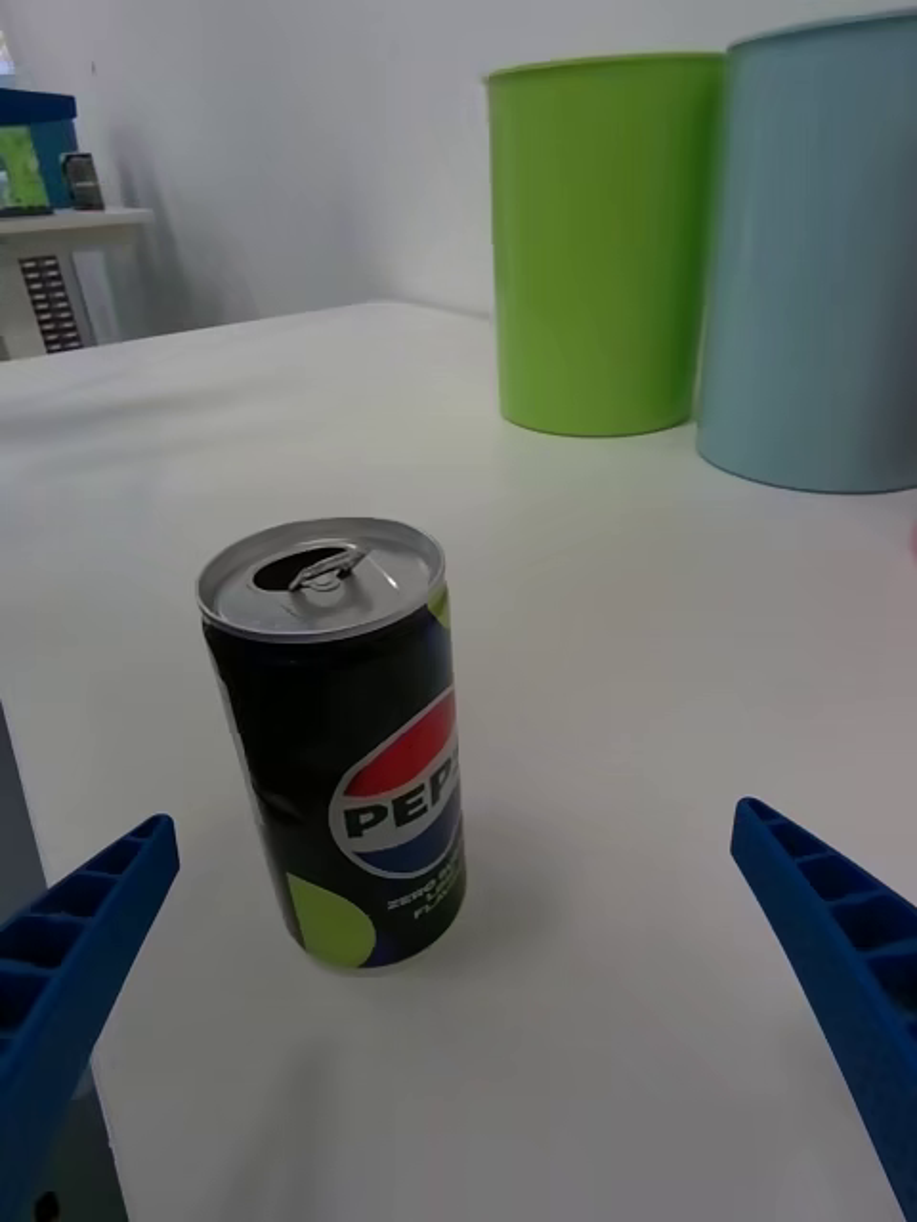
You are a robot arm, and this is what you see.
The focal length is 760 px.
- From end to end, how long is the can at (335,673)?
- 4.4 inches.
- From the camera's point of view, is the light blue bin at (810,346) or the can at (335,673) farther away?
- The light blue bin.
- Looking at the can at (335,673), how wide is it?
- 1.9 inches.
